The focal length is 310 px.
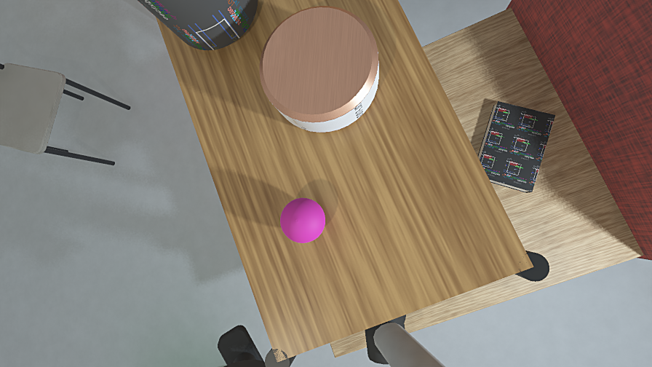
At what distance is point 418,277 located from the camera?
0.22 m

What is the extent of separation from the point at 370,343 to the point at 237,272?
1.34 meters

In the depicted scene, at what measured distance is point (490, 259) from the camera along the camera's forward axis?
214 mm

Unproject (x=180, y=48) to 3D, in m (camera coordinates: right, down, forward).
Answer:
(-0.129, -0.119, 0.273)

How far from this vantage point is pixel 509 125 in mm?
784

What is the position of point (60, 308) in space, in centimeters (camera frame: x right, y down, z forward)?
(-170.2, 80.1, 198.7)

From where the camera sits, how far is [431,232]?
222mm

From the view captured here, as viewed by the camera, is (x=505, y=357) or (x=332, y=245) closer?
(x=332, y=245)

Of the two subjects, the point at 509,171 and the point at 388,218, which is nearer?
the point at 388,218

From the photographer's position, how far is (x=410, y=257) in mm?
222

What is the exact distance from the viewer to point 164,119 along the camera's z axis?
2000 mm

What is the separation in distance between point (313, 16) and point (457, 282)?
0.691 feet

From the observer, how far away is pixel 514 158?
773mm

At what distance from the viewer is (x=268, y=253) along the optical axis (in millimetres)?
240

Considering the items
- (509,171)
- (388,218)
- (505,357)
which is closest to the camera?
(388,218)

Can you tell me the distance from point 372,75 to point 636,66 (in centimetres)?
67.3

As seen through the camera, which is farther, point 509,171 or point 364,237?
point 509,171

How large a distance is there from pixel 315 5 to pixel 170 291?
6.658 ft

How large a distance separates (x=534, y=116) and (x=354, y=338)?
0.73m

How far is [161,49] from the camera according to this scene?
205.9 cm

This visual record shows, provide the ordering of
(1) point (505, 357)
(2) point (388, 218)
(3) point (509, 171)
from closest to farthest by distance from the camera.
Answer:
(2) point (388, 218)
(3) point (509, 171)
(1) point (505, 357)

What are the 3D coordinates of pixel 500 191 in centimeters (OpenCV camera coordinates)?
(45.1, 2.0, 80.1)

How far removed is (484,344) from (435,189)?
171.5cm
